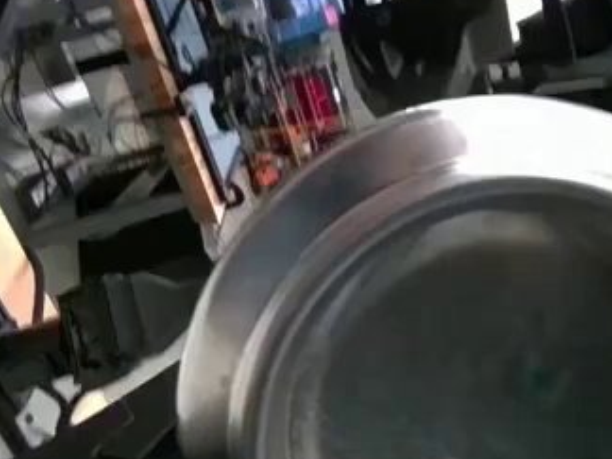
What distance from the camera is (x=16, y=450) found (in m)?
0.578

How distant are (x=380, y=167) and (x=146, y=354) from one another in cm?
51.6

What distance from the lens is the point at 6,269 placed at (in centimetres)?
66.2

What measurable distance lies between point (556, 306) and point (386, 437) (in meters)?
0.025

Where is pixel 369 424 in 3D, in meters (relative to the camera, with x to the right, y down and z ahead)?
(0.007, 0.023, 0.070)

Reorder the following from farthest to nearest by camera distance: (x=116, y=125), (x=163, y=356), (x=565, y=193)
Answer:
(x=116, y=125) → (x=163, y=356) → (x=565, y=193)

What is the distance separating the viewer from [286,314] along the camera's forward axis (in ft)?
0.214

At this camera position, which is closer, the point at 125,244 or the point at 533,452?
the point at 533,452

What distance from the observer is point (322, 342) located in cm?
6.8

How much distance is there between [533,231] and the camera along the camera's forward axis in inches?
2.57

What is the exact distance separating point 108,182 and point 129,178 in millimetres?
85

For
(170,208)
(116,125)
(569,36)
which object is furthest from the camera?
(116,125)

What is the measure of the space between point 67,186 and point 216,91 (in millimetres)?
613

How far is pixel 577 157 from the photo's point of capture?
6.1cm

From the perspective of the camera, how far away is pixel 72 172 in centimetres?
234.1

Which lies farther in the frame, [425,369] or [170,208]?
[170,208]

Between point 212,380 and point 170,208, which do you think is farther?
point 170,208

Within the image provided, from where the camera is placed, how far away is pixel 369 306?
0.225ft

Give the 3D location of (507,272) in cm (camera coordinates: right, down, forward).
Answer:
(2.3, 0.5, 6.7)

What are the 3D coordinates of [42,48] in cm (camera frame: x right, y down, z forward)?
(-95.7, -66.5, 241.9)

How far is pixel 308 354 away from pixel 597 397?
0.112 ft

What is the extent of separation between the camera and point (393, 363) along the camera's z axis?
0.070m
